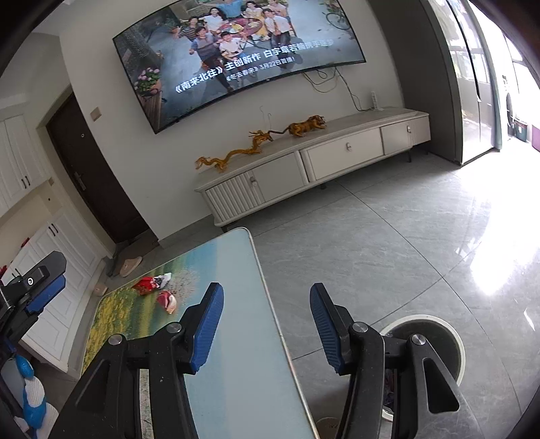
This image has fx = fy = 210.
From where the camera is, is the surface at (270, 212) the more distant one compared to the surface at (228, 117)? (Y/N)
Y.

The surface at (422, 234) nearer to the lens than the surface at (376, 153)? (Y/N)
Y.

For this image, is the surface at (158, 173) less than 2000 mm away from the camera? (Y/N)
Y.

How far away from the viewer does the surface at (99, 139) sit in millimetres? A rough figure will do.
1026 mm.

Estimate the distance from the camera to the surface at (359, 176). Use millimetres. A rough figure will do.
1387 mm.

Please estimate how far the surface at (359, 176) lies from the surface at (158, 173). Use millimetres. A rough figure will do.
1458 mm.

What distance is there between the surface at (422, 234) and the surface at (99, 139) in millimetres? A rough figure will do.
2108 mm.

